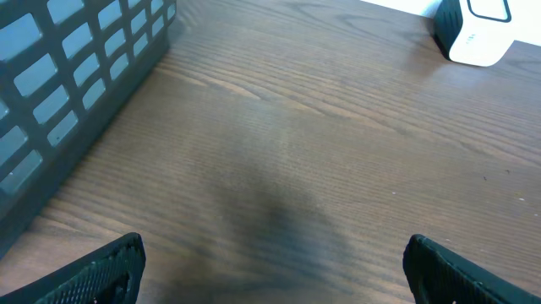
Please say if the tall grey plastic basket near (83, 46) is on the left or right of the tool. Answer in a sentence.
With respect to the fingers, the tall grey plastic basket near (83, 46) is located on the left.
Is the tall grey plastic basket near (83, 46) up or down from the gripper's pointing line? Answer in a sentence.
For pointing at the tall grey plastic basket near (83, 46), the required vertical shift in the gripper's frame is up.
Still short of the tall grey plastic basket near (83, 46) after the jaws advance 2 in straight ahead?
Yes
